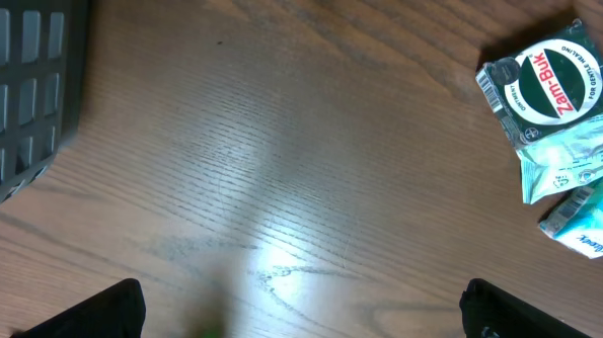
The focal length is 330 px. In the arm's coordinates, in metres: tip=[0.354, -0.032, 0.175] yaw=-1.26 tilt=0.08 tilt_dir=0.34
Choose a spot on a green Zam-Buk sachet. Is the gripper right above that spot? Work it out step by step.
Green Zam-Buk sachet: pixel (550, 89)
Spot straight below the gripper: (298, 142)
Offset right in the image ≈ 0.164 m
Offset up in the image ≈ 0.047 m
Image right, in the arm's axes = (cos(yaw), sin(yaw)) = (cos(-1.26), sin(-1.26)) = (0.306, -0.952)
Image up, in the arm's axes = (-sin(yaw), cos(yaw)) = (0.952, 0.306)
Move = offset right × image right + offset up × image up = 0.164 × (0.306, -0.952) + 0.047 × (0.952, 0.306) = (0.095, -0.142) m
Target = tip + move = (0.354, -0.032) + (0.095, -0.142) = (0.449, -0.174) m
Distance to move = √(0.095² + (-0.142)²) = 0.171 m
Lined up (within 0.02 m)? 0.171 ≥ 0.02, so no
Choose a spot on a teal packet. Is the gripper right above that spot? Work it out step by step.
Teal packet: pixel (582, 224)
Spot straight below the gripper: (298, 142)
Offset right in the image ≈ 0.226 m
Offset up in the image ≈ -0.056 m
Image right, in the arm's axes = (cos(yaw), sin(yaw)) = (cos(-1.26), sin(-1.26)) = (0.306, -0.952)
Image up, in the arm's axes = (-sin(yaw), cos(yaw)) = (0.952, 0.306)
Move = offset right × image right + offset up × image up = 0.226 × (0.306, -0.952) + (-0.056) × (0.952, 0.306) = (0.016, -0.232) m
Target = tip + move = (0.354, -0.032) + (0.016, -0.232) = (0.370, -0.264) m
Distance to move = √(0.016² + (-0.232)²) = 0.233 m
Lined up (within 0.02 m)? 0.233 ≥ 0.02, so no
